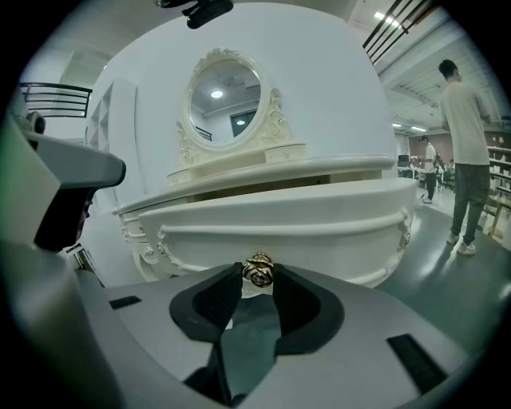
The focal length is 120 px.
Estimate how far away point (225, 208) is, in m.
0.110
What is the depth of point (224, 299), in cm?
7.4
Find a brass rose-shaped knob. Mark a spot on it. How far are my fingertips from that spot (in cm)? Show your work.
Where the fingertips would meet: at (250, 262), depth ≈ 10.7 cm
Brass rose-shaped knob: at (259, 269), depth ≈ 9.7 cm
Ahead = object depth − fingertip depth = 9.7 − 10.7 = -1.0 cm
Right of the fingertips ≈ 0.8 cm
Down from the fingertips ≈ 0.2 cm
Distance = √(ahead² + right² + down²) = √((-1.0)² + 0.8² + 0.2²) = 1.3 cm
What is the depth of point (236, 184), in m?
0.218
